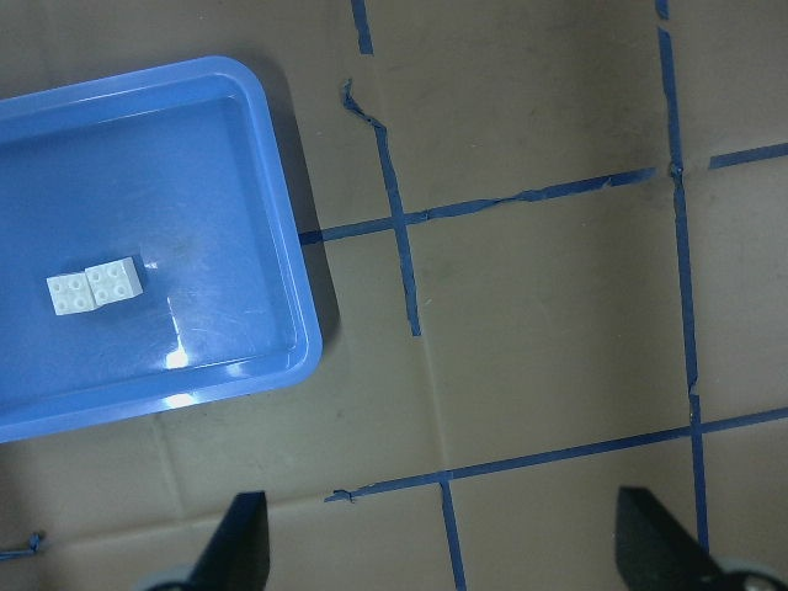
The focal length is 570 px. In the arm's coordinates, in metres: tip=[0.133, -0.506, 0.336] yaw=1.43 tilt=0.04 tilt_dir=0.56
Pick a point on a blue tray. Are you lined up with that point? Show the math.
Blue tray: pixel (152, 166)
Where the gripper would land: (402, 308)
Error right in the image ~ -0.202 m
Error up in the image ~ 0.125 m
Image right, in the arm's axes = (cos(yaw), sin(yaw)) = (cos(1.43), sin(1.43)) = (0.140, 0.990)
Image up, in the arm's axes = (-sin(yaw), cos(yaw)) = (-0.990, 0.140)
Move = error right * image right + error up * image up = -0.202 * (0.140, 0.990) + 0.125 * (-0.990, 0.140) = (-0.152, -0.182) m
Goal = tip + move = (0.133, -0.506) + (-0.152, -0.182) = (-0.019, -0.688) m
Length of the move = sqrt((-0.152)**2 + (-0.182)**2) = 0.237 m
Lined up (within 0.02 m)? 0.237 >= 0.02, so no
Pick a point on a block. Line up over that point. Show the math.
Block: pixel (113, 280)
Where the gripper would land: (402, 308)
Error right in the image ~ -0.236 m
Error up in the image ~ 0.034 m
Image right, in the arm's axes = (cos(yaw), sin(yaw)) = (cos(1.43), sin(1.43)) = (0.140, 0.990)
Image up, in the arm's axes = (-sin(yaw), cos(yaw)) = (-0.990, 0.140)
Move = error right * image right + error up * image up = -0.236 * (0.140, 0.990) + 0.034 * (-0.990, 0.140) = (-0.067, -0.229) m
Goal = tip + move = (0.133, -0.506) + (-0.067, -0.229) = (0.066, -0.735) m
Length of the move = sqrt((-0.067)**2 + (-0.229)**2) = 0.239 m
Lined up already (within 0.02 m)? 0.239 >= 0.02, so no
